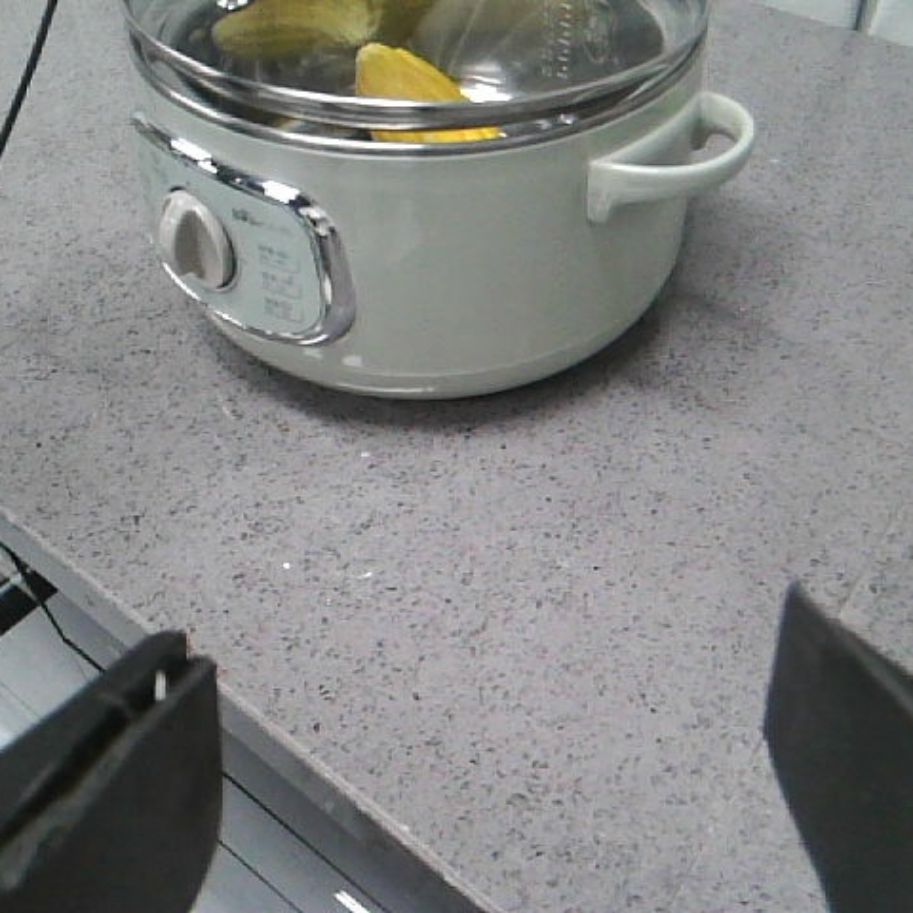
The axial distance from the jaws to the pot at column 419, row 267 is 245mm.
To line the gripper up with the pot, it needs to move 23mm left.
